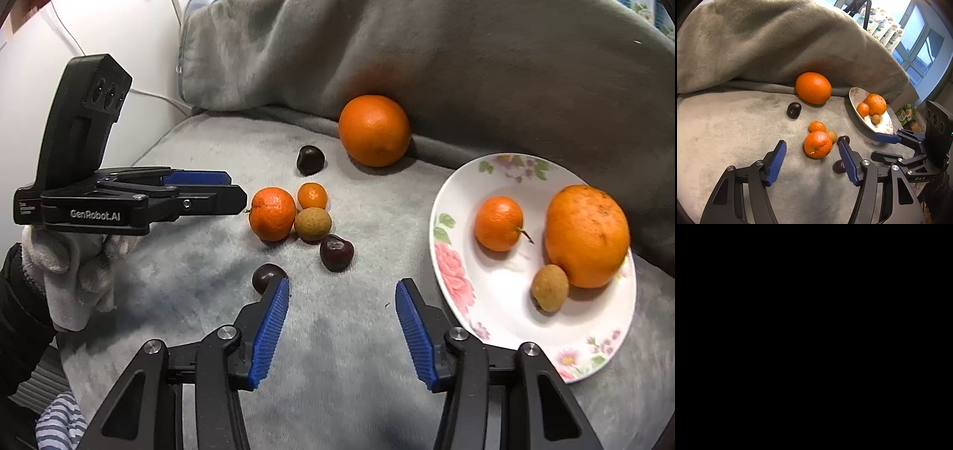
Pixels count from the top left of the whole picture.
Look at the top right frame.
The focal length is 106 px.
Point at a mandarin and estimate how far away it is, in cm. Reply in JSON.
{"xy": [818, 144], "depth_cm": 13.7}
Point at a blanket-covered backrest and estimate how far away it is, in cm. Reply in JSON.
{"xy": [780, 43], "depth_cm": 13.0}
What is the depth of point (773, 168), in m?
0.073
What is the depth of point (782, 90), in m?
0.214
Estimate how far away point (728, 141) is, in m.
0.112
